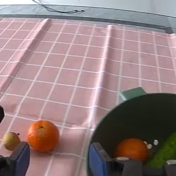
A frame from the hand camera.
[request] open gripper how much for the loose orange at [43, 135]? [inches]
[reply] The breadth of the loose orange at [43, 135] is about 1.7 in.
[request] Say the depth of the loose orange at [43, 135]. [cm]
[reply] Looking through the camera, the loose orange at [43, 135] is about 29.0 cm away.
